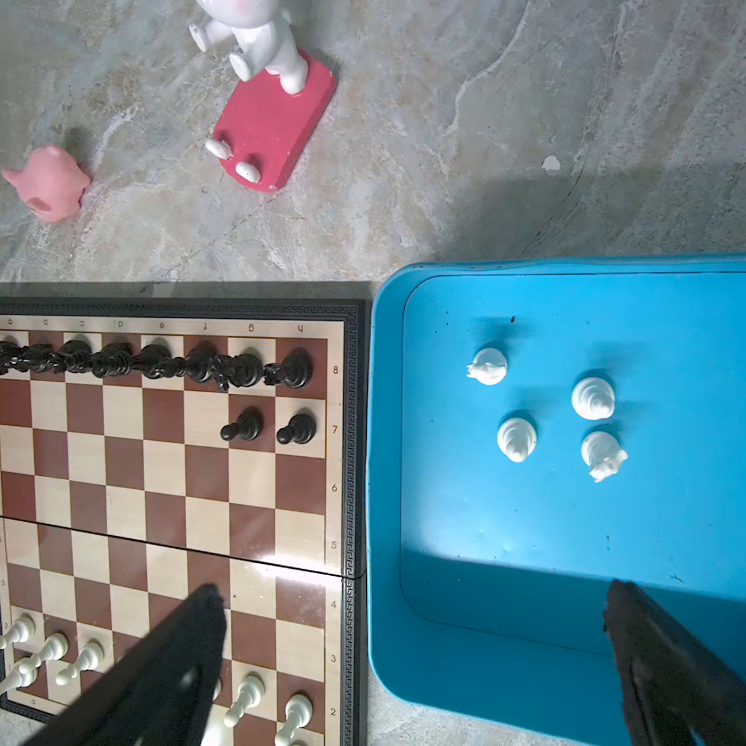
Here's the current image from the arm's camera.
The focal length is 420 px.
The move from the board seen at 133,508 to the pink figurine seen at 50,184 in camera left/right, up/down and forward/back is 4.5 centimeters to the left, 19.0 centimeters up and 1.0 centimeters back.
To reach the blue tray seen at 742,350, the pink figurine would have to move horizontally in the image, toward the right.
compared to the pink figurine, the black pawn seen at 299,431 is more to the right in this shot.
